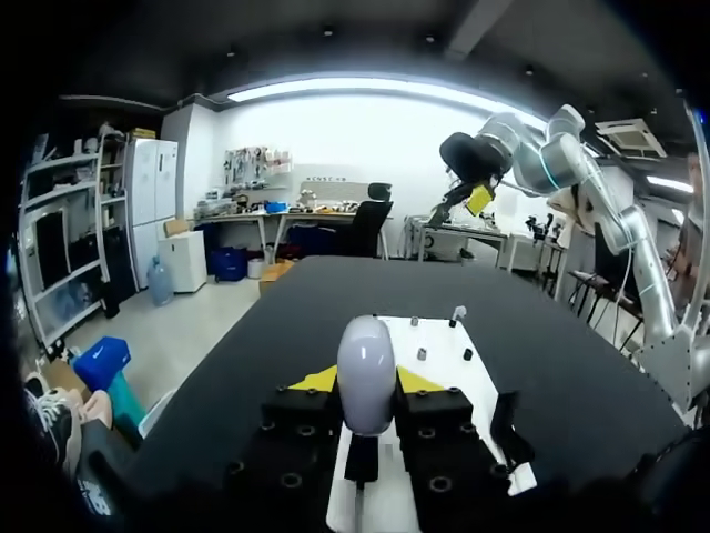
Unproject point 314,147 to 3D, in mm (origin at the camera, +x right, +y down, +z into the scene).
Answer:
(-773, -1802, 2755)

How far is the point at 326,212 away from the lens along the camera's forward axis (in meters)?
2.51

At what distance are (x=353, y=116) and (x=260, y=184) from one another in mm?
1620

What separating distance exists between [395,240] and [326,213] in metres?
1.06

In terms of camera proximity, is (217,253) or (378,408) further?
(217,253)

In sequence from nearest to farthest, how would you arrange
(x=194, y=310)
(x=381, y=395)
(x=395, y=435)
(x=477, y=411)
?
1. (x=381, y=395)
2. (x=395, y=435)
3. (x=477, y=411)
4. (x=194, y=310)

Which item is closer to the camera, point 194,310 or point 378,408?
point 378,408

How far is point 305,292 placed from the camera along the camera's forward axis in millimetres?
448

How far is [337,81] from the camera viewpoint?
204.7 centimetres

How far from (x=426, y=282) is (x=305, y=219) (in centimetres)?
244.3

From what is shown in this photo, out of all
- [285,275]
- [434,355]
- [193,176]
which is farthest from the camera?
[193,176]

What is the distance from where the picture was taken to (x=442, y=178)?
2.84 meters

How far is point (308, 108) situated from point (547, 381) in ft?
11.97

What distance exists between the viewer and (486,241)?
2.55 m

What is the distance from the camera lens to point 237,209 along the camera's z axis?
270.7 cm

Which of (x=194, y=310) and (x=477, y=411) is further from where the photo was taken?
(x=194, y=310)

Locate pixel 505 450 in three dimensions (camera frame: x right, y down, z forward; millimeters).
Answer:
(107, 136, 127)

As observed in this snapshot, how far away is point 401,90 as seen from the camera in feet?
8.18

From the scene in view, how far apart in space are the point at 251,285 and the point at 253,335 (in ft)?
7.75

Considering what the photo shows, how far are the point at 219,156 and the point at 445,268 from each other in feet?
12.53

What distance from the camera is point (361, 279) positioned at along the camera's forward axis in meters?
0.54

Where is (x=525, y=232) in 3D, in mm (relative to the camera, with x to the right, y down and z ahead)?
(2095, -641, 2649)

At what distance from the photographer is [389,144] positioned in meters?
2.75
